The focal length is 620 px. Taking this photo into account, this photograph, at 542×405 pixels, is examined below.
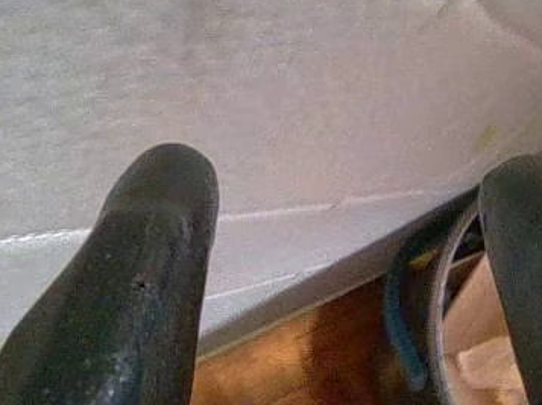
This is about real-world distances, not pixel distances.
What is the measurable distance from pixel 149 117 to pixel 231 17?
0.037m

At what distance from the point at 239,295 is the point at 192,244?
13.31 inches

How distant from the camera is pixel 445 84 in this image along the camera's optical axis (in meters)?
0.229

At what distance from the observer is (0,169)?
0.147m

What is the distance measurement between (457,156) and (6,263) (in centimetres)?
23.7

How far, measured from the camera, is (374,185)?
321 mm

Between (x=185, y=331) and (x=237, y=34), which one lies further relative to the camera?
(x=237, y=34)

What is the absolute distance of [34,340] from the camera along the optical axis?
6.4 cm

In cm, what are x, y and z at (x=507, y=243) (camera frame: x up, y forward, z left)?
(-0.6, 9.2, -3.6)

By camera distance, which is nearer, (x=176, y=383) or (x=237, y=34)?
(x=176, y=383)

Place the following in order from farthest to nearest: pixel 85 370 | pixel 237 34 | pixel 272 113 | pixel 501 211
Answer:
1. pixel 272 113
2. pixel 237 34
3. pixel 501 211
4. pixel 85 370

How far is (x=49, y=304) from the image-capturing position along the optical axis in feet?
0.221

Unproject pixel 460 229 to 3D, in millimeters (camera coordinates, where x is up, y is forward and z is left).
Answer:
(-20, 455, -141)

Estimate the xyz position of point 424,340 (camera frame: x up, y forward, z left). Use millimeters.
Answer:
(-106, 480, -118)

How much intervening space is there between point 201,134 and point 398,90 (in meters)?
0.076

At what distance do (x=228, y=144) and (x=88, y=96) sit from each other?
6.2 centimetres

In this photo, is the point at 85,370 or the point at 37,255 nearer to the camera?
the point at 85,370

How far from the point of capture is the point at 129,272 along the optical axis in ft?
0.228

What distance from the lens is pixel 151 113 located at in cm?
15.3

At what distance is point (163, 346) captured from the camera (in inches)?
2.74

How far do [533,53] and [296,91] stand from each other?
128 millimetres

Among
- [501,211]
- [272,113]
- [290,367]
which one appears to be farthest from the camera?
[290,367]

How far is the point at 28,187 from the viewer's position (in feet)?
0.524
